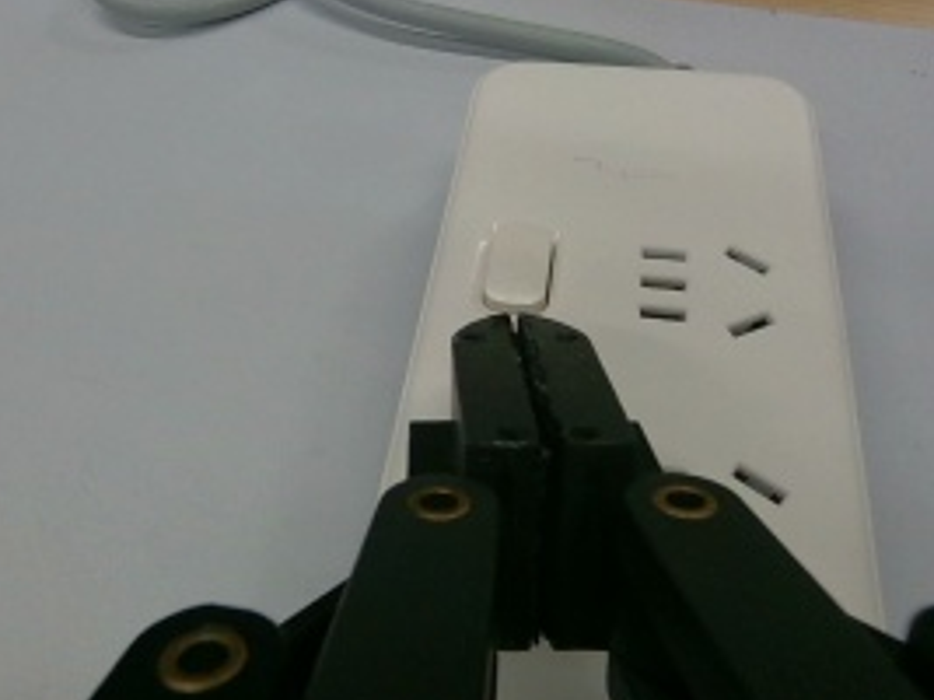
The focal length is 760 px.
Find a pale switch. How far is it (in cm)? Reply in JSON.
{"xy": [519, 264], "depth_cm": 13.3}
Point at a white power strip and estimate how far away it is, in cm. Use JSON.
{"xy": [687, 348], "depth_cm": 12.3}
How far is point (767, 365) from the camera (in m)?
0.120
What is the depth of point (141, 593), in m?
0.134
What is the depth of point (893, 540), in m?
0.132
